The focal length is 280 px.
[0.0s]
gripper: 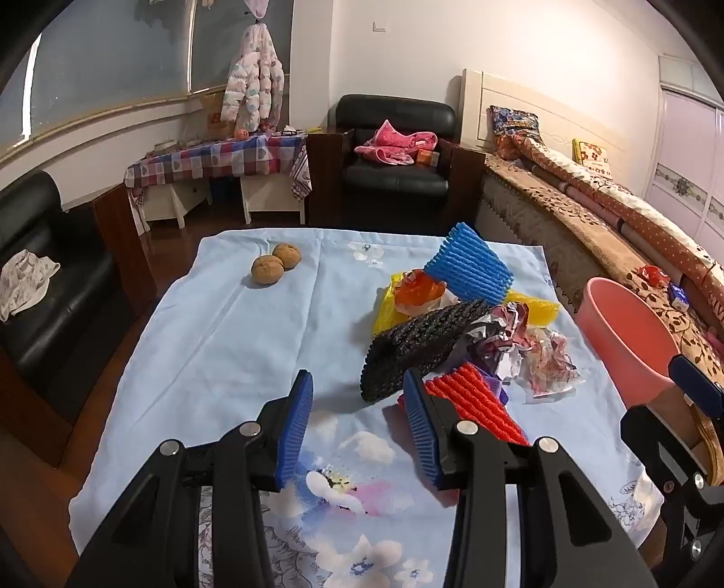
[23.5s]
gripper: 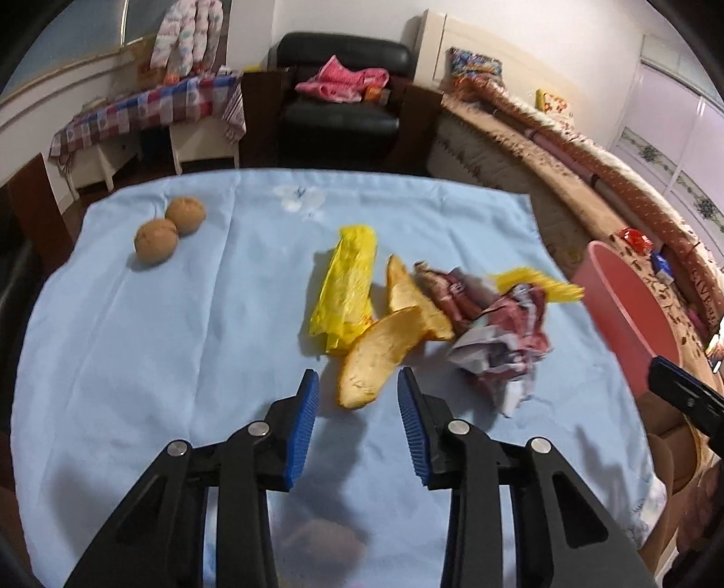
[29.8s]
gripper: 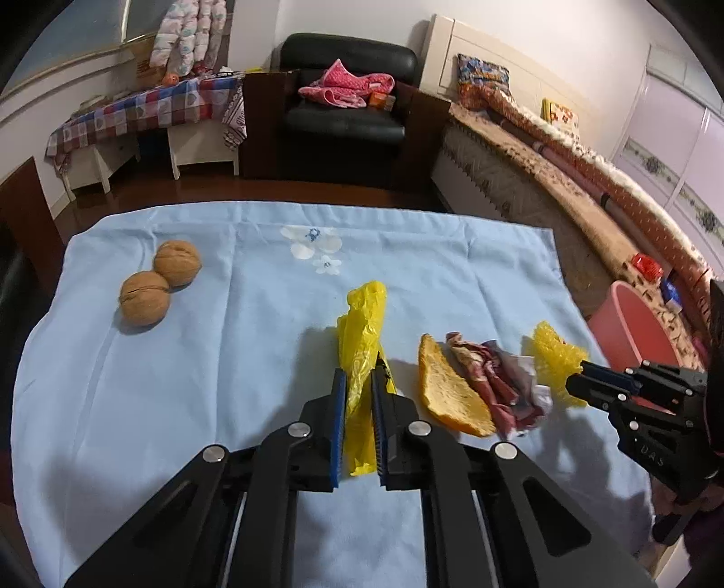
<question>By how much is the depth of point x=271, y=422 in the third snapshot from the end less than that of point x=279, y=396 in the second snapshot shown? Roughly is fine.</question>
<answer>0.06 metres</answer>
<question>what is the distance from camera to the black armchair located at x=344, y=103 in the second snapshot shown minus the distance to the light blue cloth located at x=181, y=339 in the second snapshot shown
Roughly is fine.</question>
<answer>0.94 metres</answer>
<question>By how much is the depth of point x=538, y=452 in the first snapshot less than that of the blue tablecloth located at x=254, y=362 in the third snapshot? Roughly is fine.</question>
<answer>0.09 metres</answer>
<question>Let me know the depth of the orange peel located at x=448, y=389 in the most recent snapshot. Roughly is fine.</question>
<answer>0.16 metres</answer>
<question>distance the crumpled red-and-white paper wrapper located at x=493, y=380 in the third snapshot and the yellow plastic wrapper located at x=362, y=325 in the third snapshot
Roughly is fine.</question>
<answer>0.10 metres</answer>
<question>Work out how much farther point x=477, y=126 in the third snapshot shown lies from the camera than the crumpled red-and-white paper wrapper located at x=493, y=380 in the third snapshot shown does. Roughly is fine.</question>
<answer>0.74 metres</answer>
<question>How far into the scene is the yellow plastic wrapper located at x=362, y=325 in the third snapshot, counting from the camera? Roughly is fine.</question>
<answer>0.13 metres</answer>
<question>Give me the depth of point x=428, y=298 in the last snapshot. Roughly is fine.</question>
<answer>0.21 metres</answer>
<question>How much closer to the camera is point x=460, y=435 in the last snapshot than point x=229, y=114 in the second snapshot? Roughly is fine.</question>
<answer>0.79 metres</answer>
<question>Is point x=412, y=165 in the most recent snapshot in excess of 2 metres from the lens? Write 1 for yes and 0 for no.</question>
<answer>0</answer>
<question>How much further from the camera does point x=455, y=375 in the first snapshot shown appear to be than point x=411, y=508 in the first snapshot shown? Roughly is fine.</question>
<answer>0.05 metres</answer>
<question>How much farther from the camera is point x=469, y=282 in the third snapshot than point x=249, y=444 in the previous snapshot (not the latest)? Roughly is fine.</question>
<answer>0.17 metres</answer>
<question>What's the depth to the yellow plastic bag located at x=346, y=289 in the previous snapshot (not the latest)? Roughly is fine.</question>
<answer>0.16 metres</answer>
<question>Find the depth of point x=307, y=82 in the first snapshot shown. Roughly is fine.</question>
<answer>1.44 metres</answer>
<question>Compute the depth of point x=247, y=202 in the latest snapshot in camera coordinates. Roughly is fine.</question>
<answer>0.22 metres</answer>
